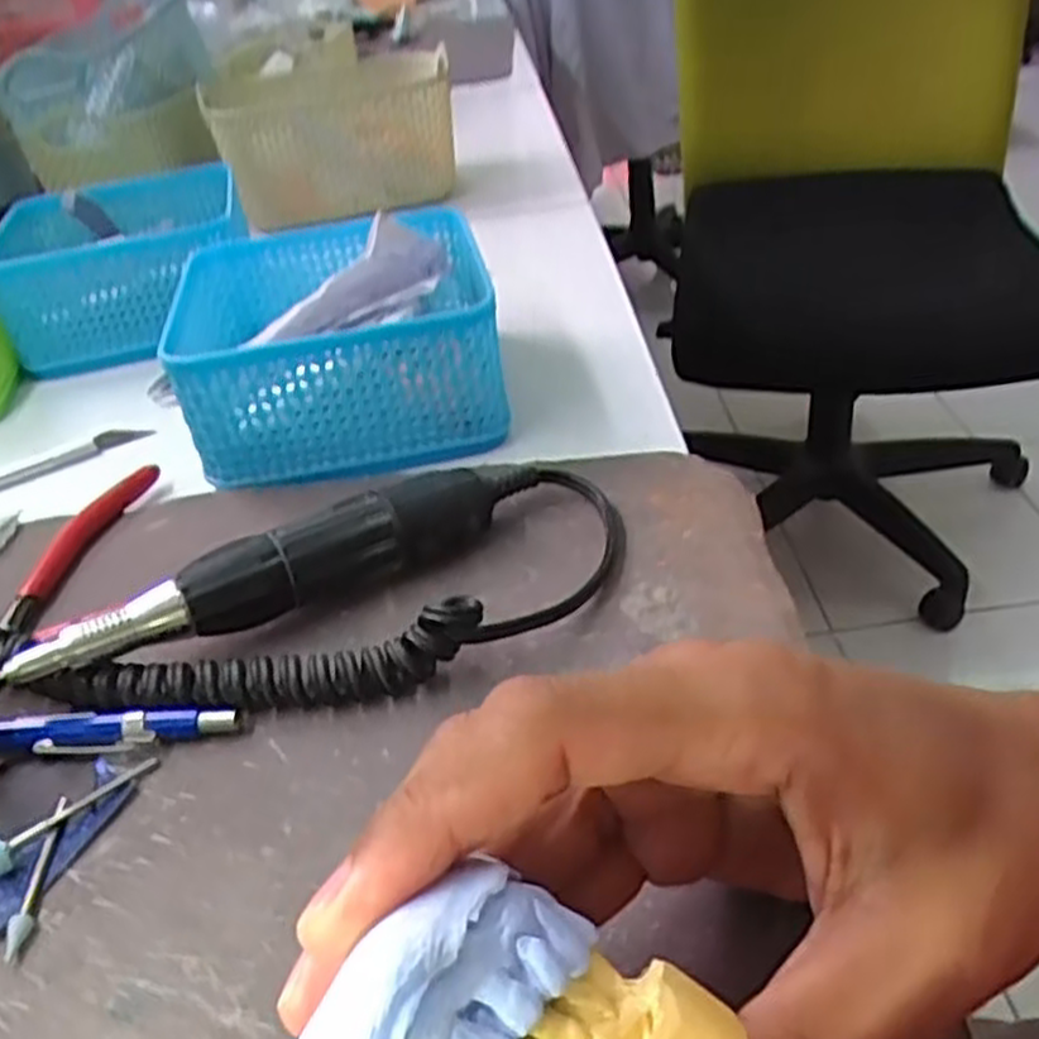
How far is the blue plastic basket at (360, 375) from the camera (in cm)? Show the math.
Edges: (163, 370), (497, 315)
Real size ≈ 14.9 cm
Apparent size = sqrt((497 - 163)^2 + (370 - 315)^2) = 338 px
Focal length ≈ 950 px
Depth = focal length * real size / apparent size = 950 * 14.9 / 338 = 41.9 cm
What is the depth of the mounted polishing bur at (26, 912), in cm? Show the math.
Edges: (54, 828), (8, 964)
Real size ≈ 3.7 cm
Apparent size = sqrt((54 - 8)^2 + (964 - 828)^2) = 144 px
Depth = focal length * real size / apparent size = 950 * 3.7 / 144 = 24.4 cm
